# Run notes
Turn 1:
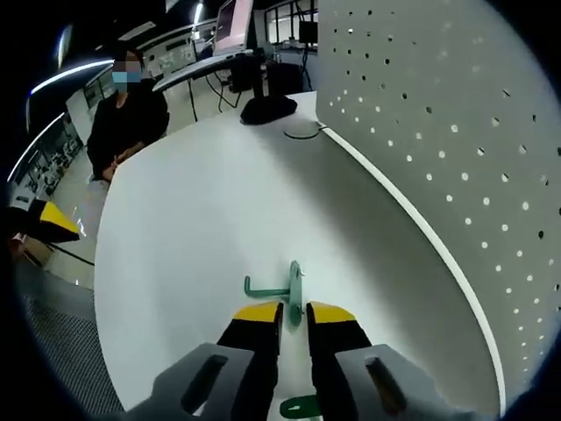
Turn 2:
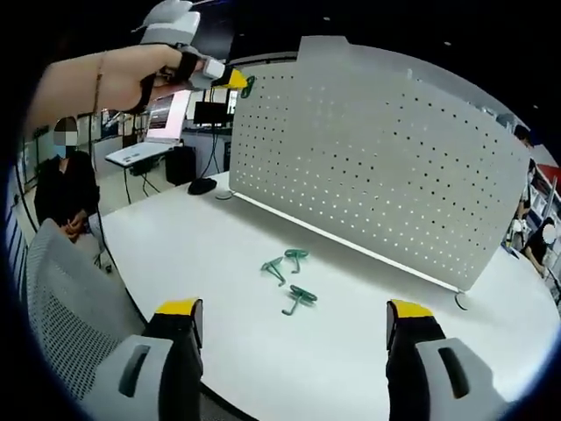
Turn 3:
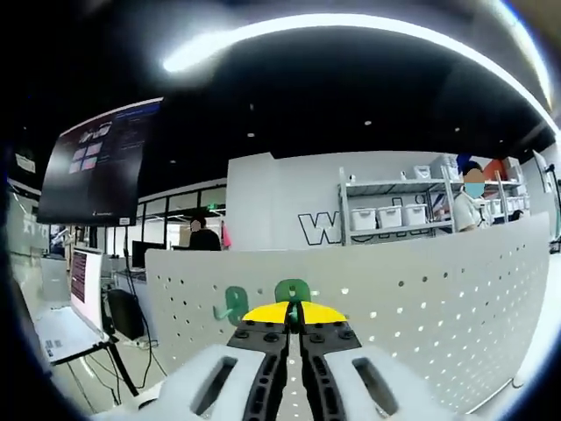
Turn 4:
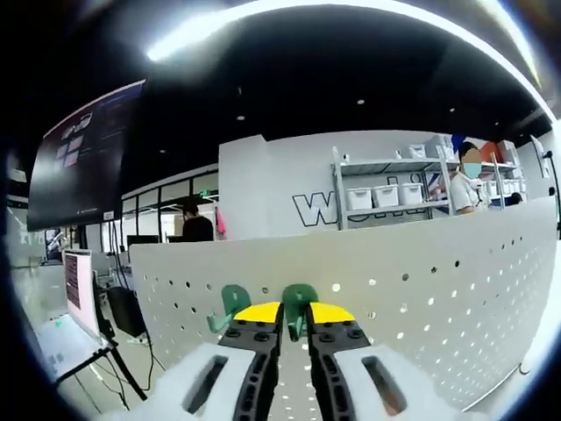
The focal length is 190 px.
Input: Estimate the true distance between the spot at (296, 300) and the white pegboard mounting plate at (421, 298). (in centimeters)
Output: ~9.6 centimetres
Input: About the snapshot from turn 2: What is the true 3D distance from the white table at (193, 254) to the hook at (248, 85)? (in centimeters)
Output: ~30.5 centimetres
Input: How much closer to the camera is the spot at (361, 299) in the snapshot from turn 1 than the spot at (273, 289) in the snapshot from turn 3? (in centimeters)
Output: 3.6 centimetres
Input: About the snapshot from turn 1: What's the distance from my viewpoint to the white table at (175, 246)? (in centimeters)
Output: ~15.3 centimetres
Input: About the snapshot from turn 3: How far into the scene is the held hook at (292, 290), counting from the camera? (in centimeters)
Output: ~12.2 centimetres
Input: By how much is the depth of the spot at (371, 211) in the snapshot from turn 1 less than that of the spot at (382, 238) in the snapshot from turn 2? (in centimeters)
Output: 18.2 centimetres
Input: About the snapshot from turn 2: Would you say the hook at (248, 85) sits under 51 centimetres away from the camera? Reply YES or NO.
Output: YES
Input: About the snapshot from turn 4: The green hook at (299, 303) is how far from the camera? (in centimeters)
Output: ~11.8 centimetres
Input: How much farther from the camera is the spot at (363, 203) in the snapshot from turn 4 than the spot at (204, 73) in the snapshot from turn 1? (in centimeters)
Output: 162.2 centimetres
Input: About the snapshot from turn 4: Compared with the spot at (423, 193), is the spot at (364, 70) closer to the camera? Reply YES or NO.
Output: YES
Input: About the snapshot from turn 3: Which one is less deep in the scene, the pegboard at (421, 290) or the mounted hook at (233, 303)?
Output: the pegboard
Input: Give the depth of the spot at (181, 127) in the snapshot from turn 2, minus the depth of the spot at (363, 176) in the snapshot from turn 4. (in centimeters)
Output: -196.1 centimetres
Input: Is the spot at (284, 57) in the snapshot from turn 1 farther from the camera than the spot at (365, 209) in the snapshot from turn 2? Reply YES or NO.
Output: YES
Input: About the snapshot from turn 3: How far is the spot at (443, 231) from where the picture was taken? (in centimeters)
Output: ~220.5 centimetres
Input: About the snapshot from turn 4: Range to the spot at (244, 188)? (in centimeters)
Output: ~271.1 centimetres
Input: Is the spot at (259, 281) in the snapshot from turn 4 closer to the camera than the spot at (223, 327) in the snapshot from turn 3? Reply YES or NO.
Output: YES
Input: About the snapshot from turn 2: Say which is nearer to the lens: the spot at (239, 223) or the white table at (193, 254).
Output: the white table at (193, 254)
